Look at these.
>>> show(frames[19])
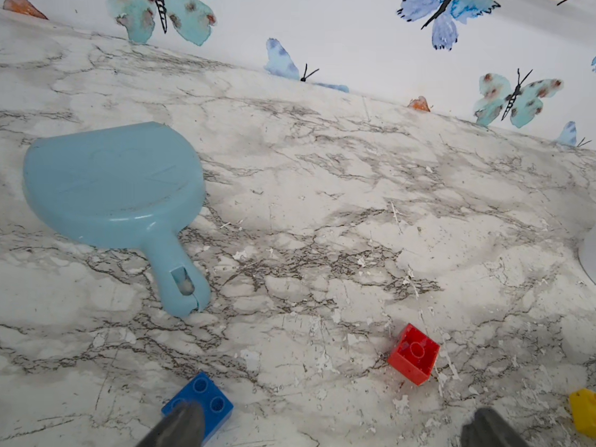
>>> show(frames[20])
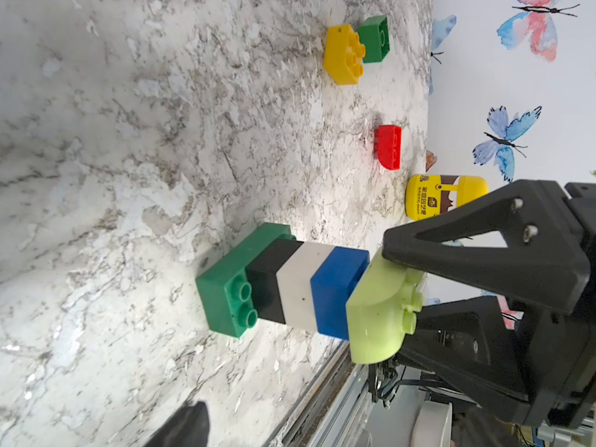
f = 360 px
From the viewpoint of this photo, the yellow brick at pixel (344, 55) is 27.4cm away.
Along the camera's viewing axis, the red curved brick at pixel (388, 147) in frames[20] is 39.5cm out.
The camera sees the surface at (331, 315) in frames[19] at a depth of 31.4cm.
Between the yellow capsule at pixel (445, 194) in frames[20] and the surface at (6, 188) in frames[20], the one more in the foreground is the surface at (6, 188) in frames[20].
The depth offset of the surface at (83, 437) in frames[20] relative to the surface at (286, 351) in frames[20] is -12.9cm.
